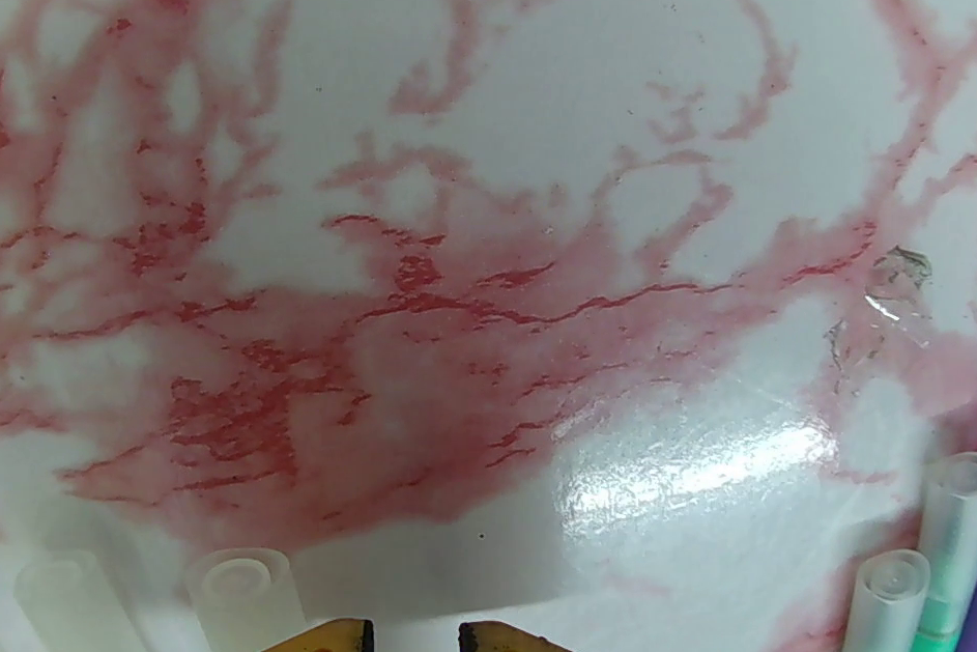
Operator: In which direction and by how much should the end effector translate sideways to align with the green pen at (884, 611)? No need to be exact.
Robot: Right by 9 centimeters
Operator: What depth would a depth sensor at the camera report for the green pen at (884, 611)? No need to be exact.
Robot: 10 centimeters
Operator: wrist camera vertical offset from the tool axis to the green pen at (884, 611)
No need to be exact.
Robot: Down by 1 centimeter
